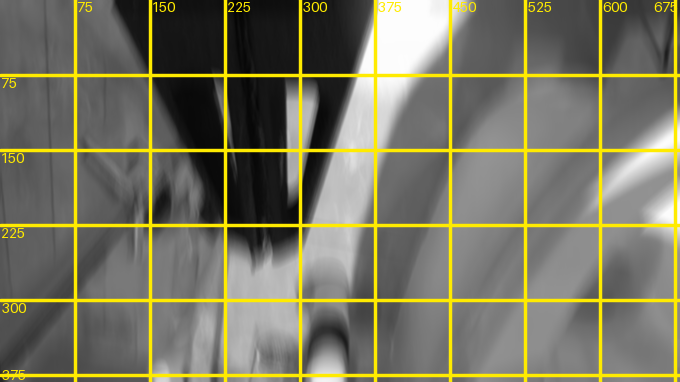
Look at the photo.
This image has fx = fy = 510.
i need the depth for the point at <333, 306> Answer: Looks like 28.6 inches.
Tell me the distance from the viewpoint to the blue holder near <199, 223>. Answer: Roughly 22.8 inches from the viewpoint.
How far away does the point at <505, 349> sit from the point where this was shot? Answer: 14.2 inches.
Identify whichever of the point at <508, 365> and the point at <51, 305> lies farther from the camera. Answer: The point at <508, 365> is the more distant one.
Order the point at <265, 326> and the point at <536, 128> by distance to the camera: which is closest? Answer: The point at <536, 128> is in front.
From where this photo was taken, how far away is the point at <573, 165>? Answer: That's 14.4 inches.
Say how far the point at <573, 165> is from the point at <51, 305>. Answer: The distance is about 14.1 inches.
